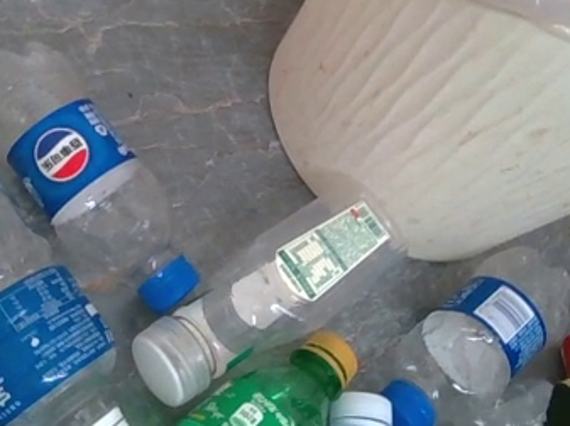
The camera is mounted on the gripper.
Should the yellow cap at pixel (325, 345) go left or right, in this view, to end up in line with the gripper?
Left
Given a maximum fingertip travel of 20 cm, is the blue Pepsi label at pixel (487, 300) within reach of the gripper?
No
